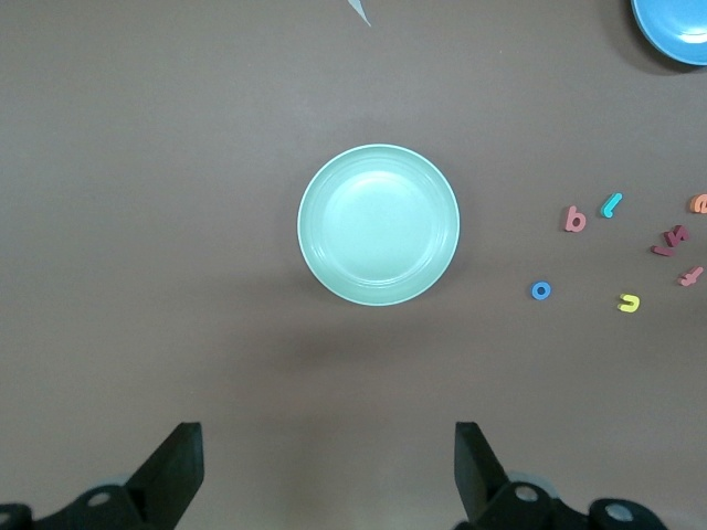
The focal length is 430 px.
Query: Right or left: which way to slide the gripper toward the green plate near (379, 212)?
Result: It's right for the green plate near (379, 212).
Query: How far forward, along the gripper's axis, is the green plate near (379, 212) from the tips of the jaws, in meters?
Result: Roughly 0.384 meters ahead of the tips.
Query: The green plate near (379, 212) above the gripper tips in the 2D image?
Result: Yes.
